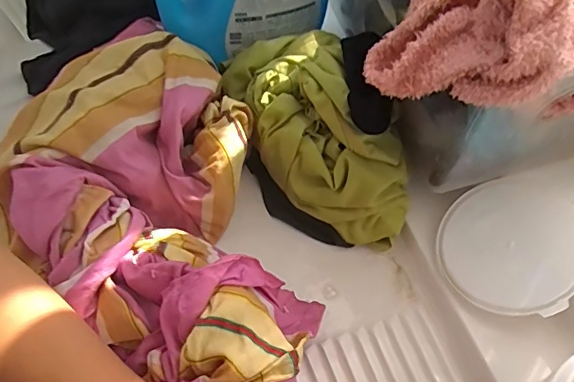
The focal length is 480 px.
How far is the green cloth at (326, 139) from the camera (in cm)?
44.9
